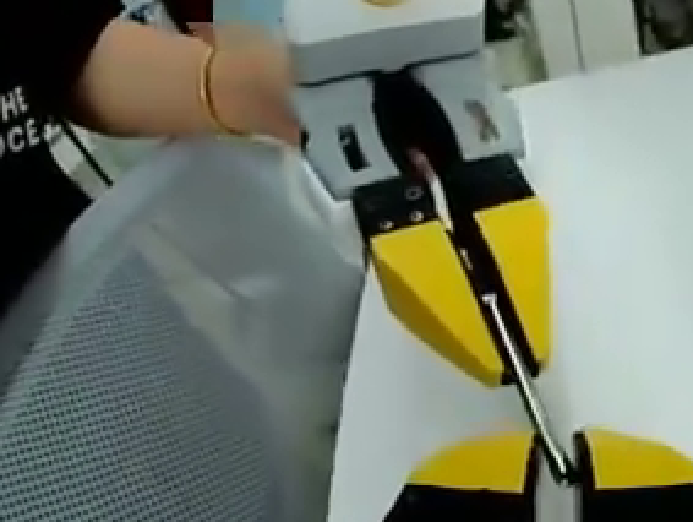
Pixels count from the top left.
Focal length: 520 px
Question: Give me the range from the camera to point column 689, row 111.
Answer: I'd estimate 35.9 cm.

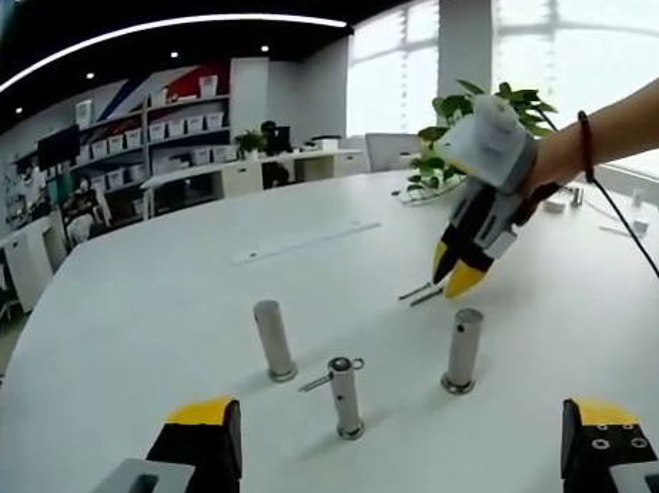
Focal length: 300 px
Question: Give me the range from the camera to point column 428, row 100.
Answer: I'd estimate 298.7 cm.

